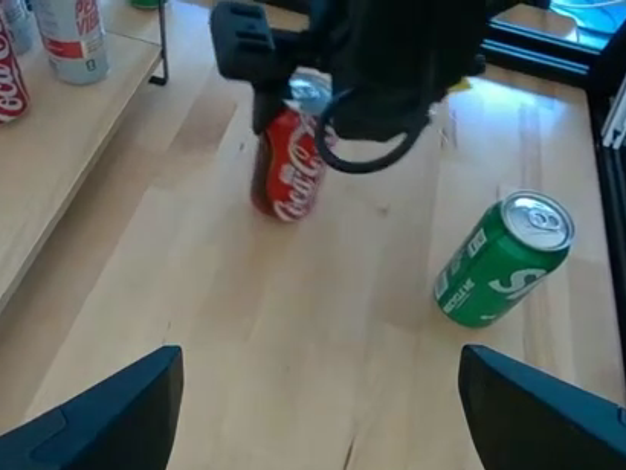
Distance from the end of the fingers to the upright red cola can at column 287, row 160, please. Approx. 0.322m
